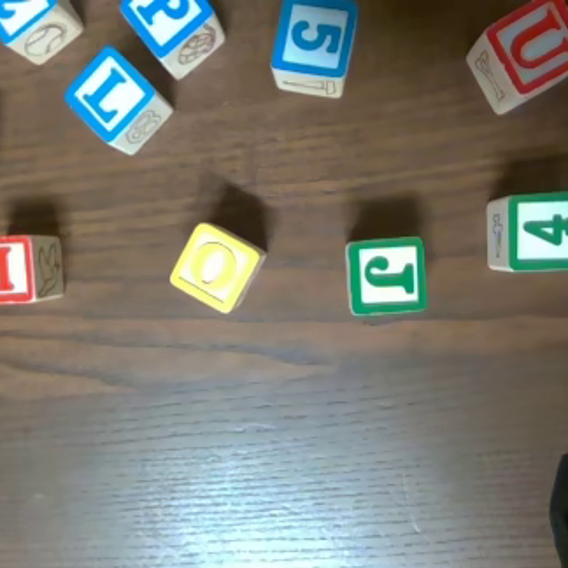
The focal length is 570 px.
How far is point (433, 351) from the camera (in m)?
0.262
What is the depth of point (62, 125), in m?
0.274
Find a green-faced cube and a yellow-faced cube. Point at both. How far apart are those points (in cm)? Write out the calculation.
Green-faced cube: pixel (537, 221), depth ≈ 22.2 cm
Yellow-faced cube: pixel (221, 260), depth ≈ 23.9 cm
Offset in the image plane ≈ 12.5 cm
Depth offset = 23.9 − 22.2 = 1.7 cm
Total distance = √(offset in the image plane² + depth offset²) = √(12.5² + 1.7²) = 12.6 cm
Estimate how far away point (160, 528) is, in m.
0.289
